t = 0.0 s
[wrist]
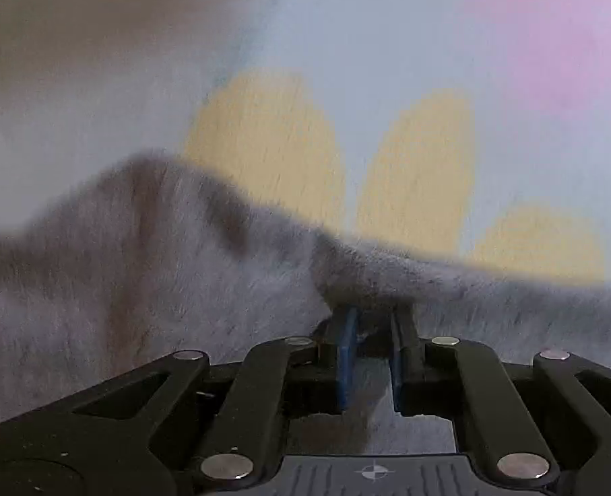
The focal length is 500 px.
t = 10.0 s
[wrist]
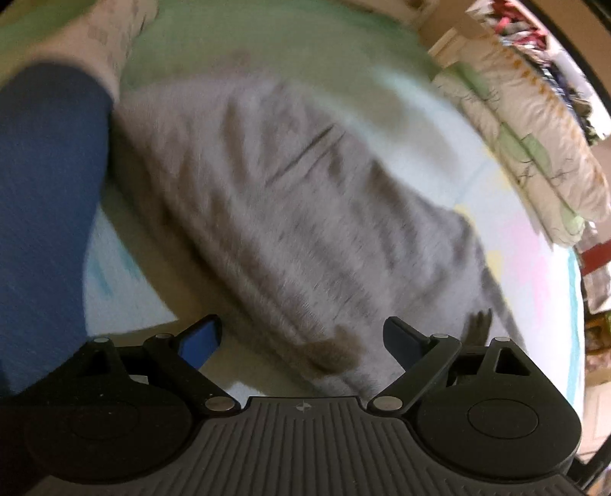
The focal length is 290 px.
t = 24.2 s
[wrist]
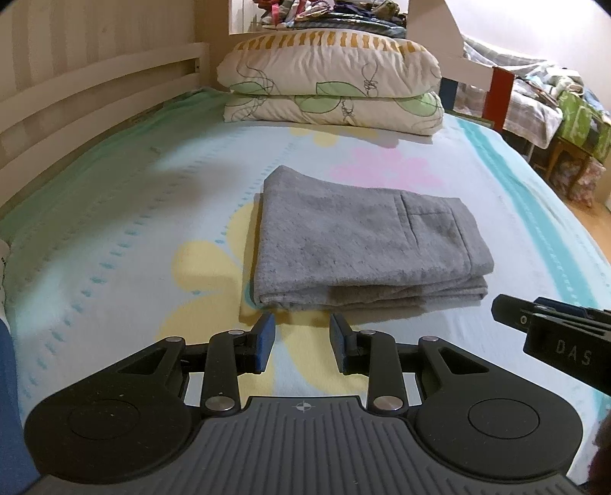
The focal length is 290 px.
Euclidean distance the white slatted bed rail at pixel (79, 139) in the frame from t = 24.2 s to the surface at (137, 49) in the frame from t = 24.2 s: 44.8 cm
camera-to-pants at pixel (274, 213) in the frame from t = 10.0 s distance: 17.8 cm
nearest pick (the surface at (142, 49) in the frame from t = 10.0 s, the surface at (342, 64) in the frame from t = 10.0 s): the surface at (142, 49) in the frame from t = 10.0 s
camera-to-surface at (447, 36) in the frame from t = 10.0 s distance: 74.9 cm
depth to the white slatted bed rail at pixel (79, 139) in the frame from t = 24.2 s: 56.3 cm
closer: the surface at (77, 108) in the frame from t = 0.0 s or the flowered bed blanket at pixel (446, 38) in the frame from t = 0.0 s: the surface at (77, 108) in the frame from t = 0.0 s
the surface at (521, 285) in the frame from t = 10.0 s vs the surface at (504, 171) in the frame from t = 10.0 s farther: the surface at (504, 171) in the frame from t = 10.0 s
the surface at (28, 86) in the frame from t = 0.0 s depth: 23.5 cm
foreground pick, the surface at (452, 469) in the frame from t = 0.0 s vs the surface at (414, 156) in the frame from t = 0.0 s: the surface at (452, 469) in the frame from t = 0.0 s
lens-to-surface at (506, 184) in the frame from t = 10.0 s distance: 56.5 cm
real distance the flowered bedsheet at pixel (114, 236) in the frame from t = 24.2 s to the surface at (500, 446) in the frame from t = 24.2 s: 48.8 cm
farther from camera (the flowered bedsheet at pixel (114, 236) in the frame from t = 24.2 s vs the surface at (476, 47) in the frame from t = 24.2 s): the surface at (476, 47) in the frame from t = 24.2 s
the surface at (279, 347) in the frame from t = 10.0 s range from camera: 15.8 cm
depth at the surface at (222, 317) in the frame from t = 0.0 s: 14.9 cm
